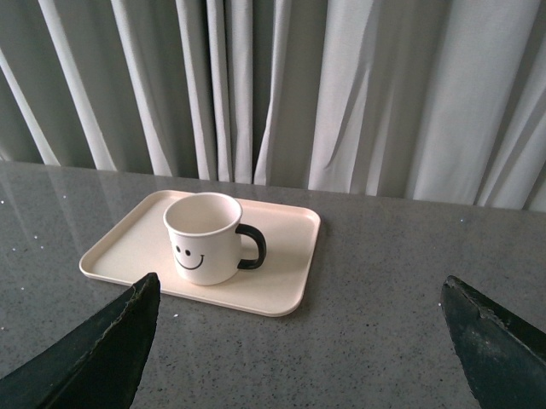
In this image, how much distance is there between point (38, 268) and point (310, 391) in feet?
1.292

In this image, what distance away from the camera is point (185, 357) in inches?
13.58

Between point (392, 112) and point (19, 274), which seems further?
point (392, 112)

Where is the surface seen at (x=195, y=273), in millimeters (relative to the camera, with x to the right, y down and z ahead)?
(-94, 78, 410)

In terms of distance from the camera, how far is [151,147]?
669 mm

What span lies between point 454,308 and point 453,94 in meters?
0.487

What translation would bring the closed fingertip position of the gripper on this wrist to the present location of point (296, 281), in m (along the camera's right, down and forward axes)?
(0.022, 0.071, 0.335)

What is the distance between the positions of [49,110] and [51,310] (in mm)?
474

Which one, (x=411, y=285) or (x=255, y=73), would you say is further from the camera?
(x=255, y=73)

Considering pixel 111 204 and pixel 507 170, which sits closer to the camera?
pixel 507 170

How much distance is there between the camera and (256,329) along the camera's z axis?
14.74 inches

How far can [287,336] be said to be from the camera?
0.366 m

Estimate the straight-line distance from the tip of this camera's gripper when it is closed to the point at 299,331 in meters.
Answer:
0.295

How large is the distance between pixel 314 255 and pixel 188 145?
0.353 metres

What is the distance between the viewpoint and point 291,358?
0.344 meters

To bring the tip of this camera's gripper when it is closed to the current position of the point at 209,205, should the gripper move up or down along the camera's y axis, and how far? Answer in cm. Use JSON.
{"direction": "up", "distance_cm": 2.6}

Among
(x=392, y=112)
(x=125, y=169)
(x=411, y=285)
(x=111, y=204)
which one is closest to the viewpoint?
(x=411, y=285)

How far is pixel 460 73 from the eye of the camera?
18.53 inches

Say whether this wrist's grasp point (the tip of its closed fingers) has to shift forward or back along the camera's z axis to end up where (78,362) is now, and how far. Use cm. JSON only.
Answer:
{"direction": "back", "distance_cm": 3.6}

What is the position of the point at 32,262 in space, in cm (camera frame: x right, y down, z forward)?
(-33.7, 7.5, 47.2)

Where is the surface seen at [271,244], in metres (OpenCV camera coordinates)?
(-0.002, 0.052, 0.502)

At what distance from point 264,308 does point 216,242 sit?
0.097 m

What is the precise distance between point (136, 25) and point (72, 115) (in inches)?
10.80

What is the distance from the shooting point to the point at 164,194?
24.35 inches

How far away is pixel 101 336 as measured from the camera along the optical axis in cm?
7.1

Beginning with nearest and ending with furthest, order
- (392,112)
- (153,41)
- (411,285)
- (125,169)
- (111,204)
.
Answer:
(411,285), (392,112), (153,41), (111,204), (125,169)

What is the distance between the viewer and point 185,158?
0.692 m
